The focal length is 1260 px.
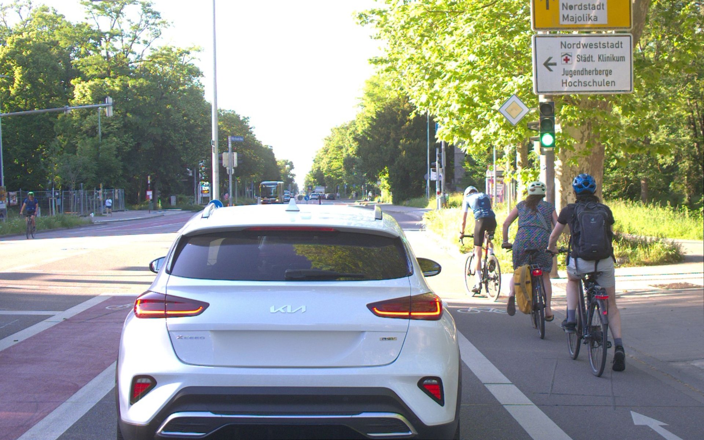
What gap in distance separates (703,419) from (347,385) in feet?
13.0

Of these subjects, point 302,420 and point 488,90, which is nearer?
point 302,420

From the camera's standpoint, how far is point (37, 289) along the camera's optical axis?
19646 mm

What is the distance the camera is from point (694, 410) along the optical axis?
935 cm

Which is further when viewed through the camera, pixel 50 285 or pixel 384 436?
pixel 50 285

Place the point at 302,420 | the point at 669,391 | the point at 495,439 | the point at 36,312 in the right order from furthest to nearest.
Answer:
1. the point at 36,312
2. the point at 669,391
3. the point at 495,439
4. the point at 302,420

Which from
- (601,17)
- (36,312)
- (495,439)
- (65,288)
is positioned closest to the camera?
(495,439)

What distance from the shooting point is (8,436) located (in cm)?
806

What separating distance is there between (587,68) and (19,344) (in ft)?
41.2

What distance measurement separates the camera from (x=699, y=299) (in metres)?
17.2

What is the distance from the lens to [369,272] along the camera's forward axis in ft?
20.4

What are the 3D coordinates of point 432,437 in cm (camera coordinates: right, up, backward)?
(41, -109, -619)

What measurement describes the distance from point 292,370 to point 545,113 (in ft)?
57.2

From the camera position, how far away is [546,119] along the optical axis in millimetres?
27015

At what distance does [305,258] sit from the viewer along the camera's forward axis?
621 centimetres

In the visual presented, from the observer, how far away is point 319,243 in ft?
21.1

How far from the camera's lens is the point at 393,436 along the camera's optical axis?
6040mm

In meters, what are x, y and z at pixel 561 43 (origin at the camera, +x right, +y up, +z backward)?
(3.73, 3.00, -22.06)

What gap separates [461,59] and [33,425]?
64.9 feet

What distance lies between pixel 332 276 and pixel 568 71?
16.7 meters

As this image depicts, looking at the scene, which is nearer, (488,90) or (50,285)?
(50,285)

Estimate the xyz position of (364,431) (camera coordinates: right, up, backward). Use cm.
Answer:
(7, -102, -596)

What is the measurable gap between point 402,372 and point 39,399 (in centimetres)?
443
